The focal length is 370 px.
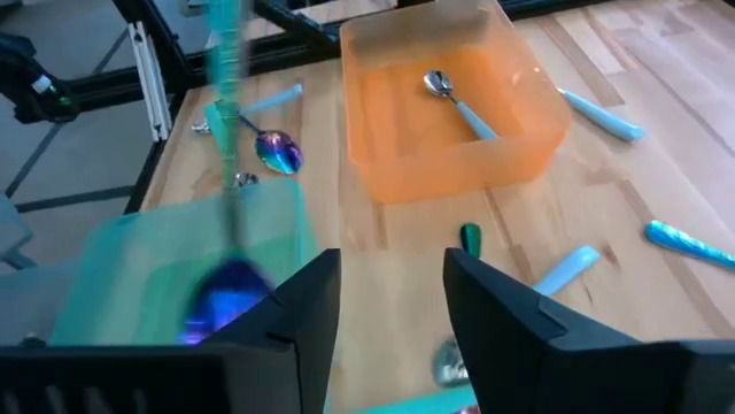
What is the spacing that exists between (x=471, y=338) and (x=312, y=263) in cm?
4.2

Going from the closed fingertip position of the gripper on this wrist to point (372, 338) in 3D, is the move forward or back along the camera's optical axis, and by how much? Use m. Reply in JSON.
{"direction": "forward", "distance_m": 0.177}

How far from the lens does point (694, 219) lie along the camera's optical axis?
29.6cm

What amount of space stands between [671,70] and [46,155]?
2.530 metres

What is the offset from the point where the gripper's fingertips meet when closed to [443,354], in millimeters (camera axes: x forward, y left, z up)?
(158, -44, -87)

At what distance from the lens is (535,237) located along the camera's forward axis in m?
0.312

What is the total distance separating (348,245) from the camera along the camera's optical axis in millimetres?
342

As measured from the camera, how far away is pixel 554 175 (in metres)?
0.348

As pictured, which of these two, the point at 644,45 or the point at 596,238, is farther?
the point at 644,45

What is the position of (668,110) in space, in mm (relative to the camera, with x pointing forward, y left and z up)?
(369, -300, 94)

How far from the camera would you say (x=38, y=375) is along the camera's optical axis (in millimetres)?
33

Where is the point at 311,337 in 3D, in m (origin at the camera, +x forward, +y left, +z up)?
(0.067, 0.010, -0.023)

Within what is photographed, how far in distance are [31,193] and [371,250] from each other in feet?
7.031

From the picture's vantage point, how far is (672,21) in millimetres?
454

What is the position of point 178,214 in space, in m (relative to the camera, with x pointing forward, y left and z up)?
(0.329, 0.166, -0.007)

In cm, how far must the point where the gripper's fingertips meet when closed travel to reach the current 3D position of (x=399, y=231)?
23.2

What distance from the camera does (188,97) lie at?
54.5 cm

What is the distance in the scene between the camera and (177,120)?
51.4cm

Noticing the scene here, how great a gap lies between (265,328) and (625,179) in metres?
0.366

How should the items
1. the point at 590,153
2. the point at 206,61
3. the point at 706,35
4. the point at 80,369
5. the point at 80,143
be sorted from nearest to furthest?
1. the point at 80,369
2. the point at 590,153
3. the point at 706,35
4. the point at 206,61
5. the point at 80,143

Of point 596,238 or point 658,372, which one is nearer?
point 658,372

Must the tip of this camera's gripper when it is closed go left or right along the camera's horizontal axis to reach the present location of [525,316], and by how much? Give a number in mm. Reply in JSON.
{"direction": "right", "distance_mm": 18}

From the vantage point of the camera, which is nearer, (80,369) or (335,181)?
(80,369)

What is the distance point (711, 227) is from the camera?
0.290 meters

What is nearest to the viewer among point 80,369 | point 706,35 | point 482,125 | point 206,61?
point 80,369

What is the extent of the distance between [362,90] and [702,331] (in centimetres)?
39.8

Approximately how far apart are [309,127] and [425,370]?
30.7 centimetres
